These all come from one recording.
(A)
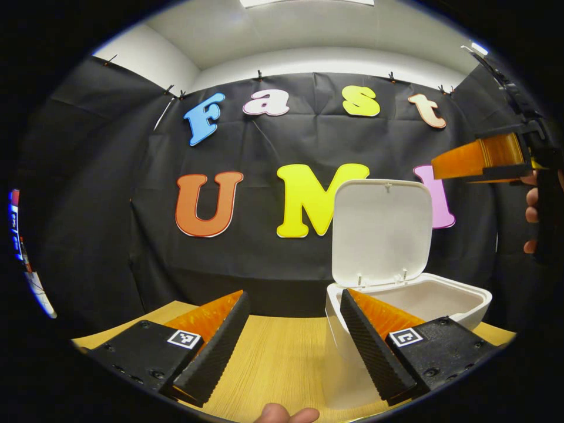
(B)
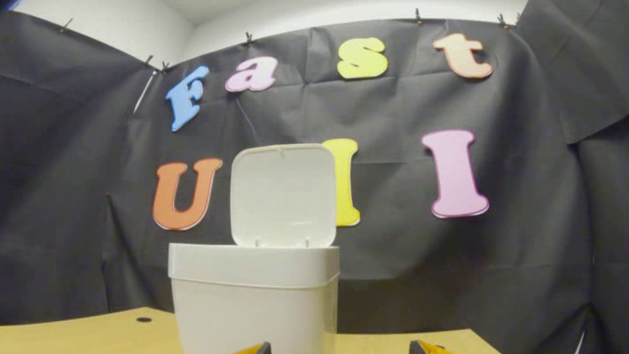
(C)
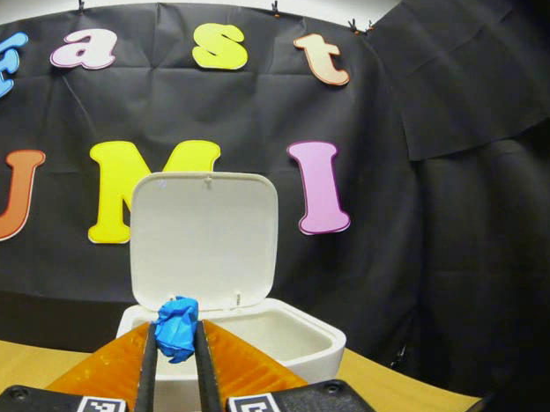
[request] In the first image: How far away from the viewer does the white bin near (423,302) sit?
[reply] 21.6cm
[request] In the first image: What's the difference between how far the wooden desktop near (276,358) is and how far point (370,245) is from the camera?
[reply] 4.9cm
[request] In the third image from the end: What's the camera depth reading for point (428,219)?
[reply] 24.8cm
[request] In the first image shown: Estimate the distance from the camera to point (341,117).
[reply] 67.1cm
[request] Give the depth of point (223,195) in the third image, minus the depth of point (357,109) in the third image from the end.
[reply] -33.9cm
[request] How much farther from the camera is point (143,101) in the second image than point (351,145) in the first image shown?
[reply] 62.5cm
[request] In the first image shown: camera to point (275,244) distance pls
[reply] 60.2cm
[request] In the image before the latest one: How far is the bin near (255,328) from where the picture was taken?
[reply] 25.9cm
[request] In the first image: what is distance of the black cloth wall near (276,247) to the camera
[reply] 59.8cm
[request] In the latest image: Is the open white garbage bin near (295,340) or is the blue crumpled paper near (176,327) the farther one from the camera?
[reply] The open white garbage bin
